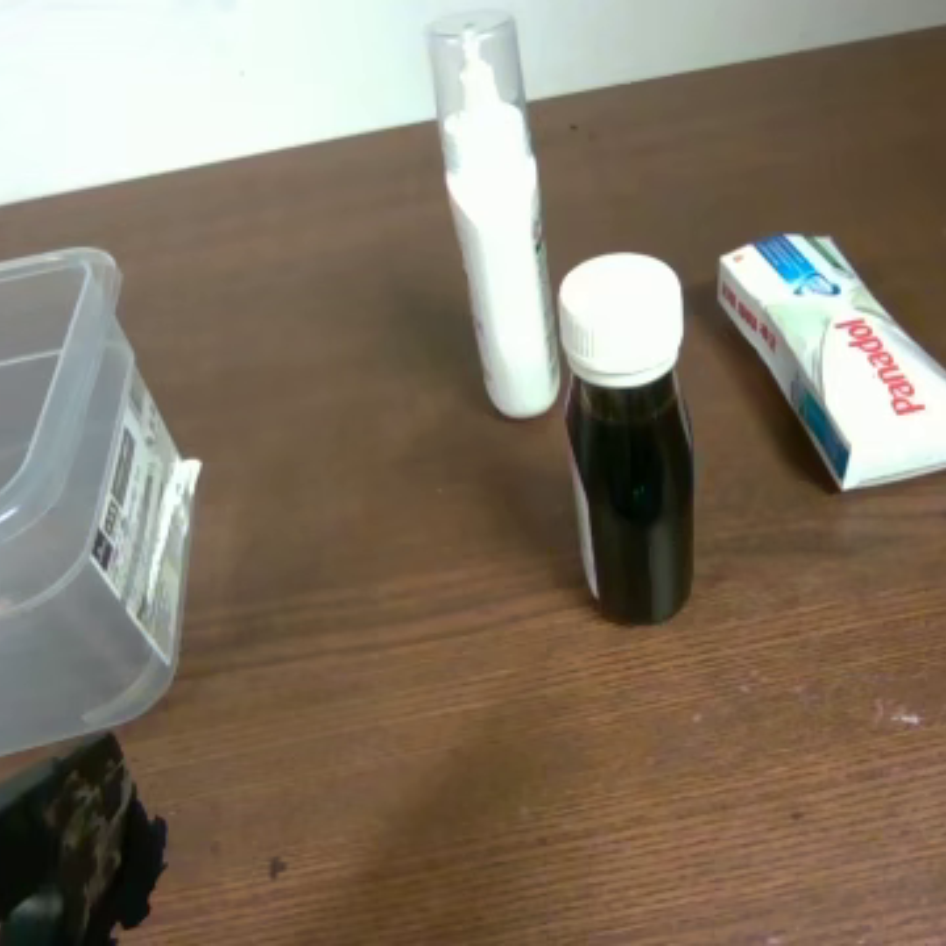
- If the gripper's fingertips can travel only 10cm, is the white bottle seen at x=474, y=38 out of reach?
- Yes
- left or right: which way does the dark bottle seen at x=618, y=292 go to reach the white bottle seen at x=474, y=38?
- Left
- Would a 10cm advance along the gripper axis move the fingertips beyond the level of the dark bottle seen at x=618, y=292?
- No
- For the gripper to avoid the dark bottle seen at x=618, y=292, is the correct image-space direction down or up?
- Down
